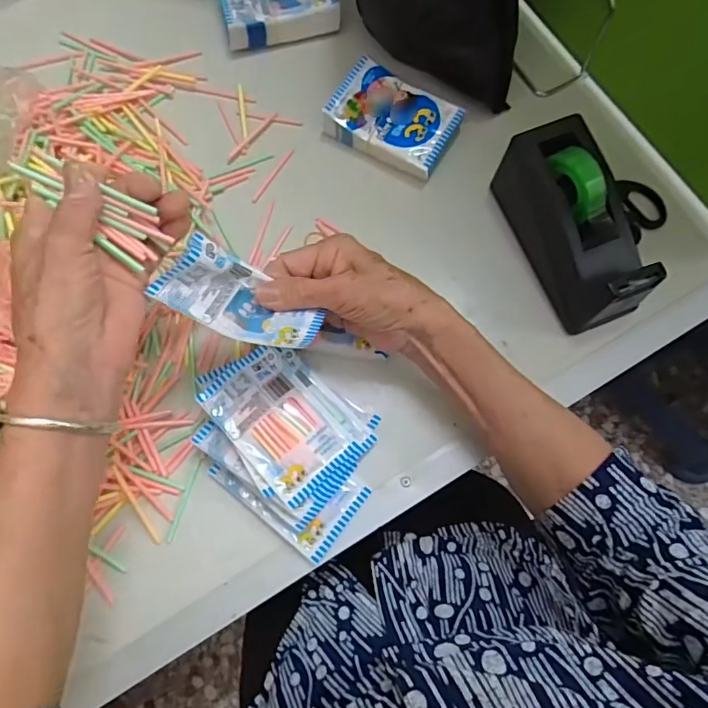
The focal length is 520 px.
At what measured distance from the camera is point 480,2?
0.40m

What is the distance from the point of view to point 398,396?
0.41 m

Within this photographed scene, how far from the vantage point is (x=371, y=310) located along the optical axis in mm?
336

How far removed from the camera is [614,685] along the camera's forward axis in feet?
0.86

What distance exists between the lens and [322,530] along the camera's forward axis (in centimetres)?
37.3

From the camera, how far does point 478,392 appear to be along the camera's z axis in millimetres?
348

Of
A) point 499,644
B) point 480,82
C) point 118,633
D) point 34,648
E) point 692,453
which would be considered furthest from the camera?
point 692,453

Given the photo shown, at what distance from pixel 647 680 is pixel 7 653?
0.31 m

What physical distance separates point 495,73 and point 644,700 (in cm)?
44.3

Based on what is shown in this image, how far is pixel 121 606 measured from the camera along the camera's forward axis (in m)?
0.37

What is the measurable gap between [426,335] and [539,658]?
0.20 meters

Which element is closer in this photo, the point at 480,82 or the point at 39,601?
the point at 39,601

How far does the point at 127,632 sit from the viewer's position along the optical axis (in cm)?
36.4

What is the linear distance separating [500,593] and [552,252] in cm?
26.6

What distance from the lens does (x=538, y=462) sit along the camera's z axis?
339 mm

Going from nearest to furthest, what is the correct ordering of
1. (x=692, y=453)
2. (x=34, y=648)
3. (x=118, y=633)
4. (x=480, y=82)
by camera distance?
(x=34, y=648) < (x=118, y=633) < (x=480, y=82) < (x=692, y=453)

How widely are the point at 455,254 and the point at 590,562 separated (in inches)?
9.85

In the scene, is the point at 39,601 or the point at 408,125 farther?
the point at 408,125

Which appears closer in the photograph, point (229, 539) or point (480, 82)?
point (229, 539)

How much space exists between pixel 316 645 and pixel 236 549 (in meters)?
0.10

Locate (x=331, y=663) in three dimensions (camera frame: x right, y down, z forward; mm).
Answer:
(-16, 226, 376)

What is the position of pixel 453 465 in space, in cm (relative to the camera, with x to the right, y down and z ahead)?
(7.6, 8.5, 39.2)

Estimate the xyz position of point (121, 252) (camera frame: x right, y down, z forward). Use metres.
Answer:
(-0.137, -0.060, 0.304)
